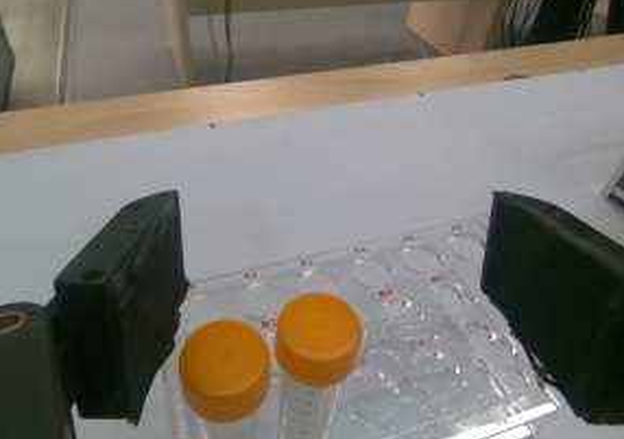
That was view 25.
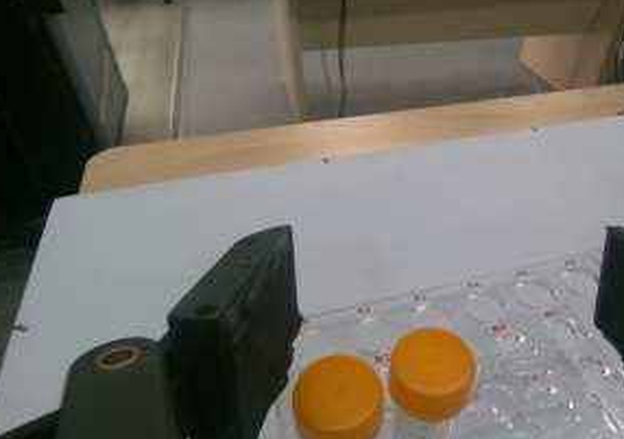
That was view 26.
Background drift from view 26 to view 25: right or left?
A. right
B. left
B
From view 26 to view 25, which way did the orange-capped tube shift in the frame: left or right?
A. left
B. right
A
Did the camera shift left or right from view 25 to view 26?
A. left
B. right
A
